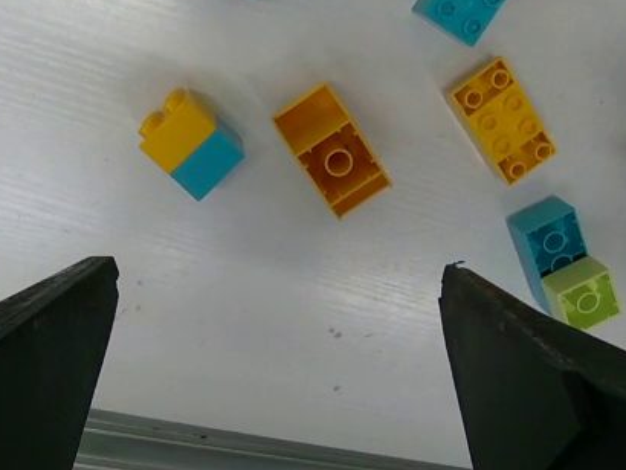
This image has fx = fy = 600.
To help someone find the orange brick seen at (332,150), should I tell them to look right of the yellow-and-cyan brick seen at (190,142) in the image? Yes
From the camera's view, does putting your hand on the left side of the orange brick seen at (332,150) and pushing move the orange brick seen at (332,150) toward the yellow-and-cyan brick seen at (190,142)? No
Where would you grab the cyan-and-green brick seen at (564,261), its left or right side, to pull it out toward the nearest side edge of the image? Right
